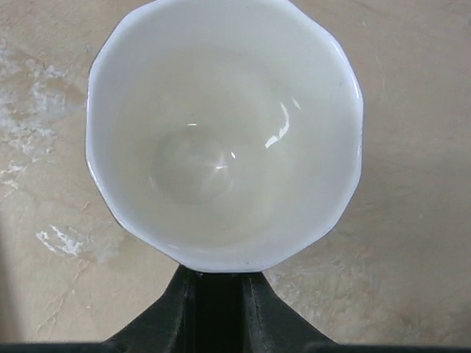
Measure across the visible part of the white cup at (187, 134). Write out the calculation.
Physical size ≈ 7.3 cm
Endpoints: (86, 134), (360, 134)
Size in pixels = 360 - 86 = 274 px
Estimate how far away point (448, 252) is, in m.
0.266
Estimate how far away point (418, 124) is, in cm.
25.7
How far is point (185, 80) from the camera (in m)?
0.128
